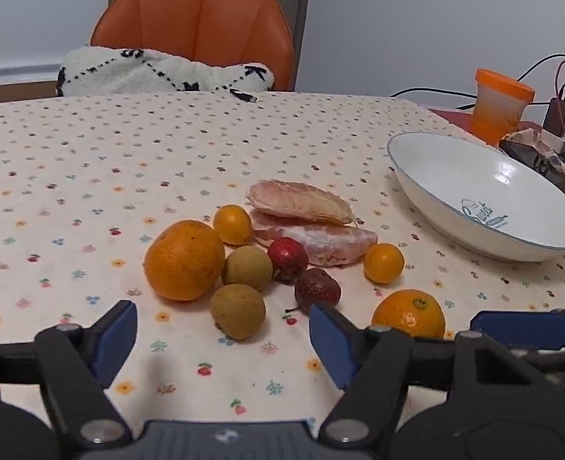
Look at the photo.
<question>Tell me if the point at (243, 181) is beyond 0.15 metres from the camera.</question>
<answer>Yes</answer>
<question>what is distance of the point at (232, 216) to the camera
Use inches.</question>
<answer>About 10.2 inches</answer>
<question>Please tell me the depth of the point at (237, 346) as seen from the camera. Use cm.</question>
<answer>About 20.0 centimetres</answer>
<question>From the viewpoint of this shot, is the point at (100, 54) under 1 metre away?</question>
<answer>Yes</answer>
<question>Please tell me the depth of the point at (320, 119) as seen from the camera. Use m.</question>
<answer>About 0.520 metres</answer>
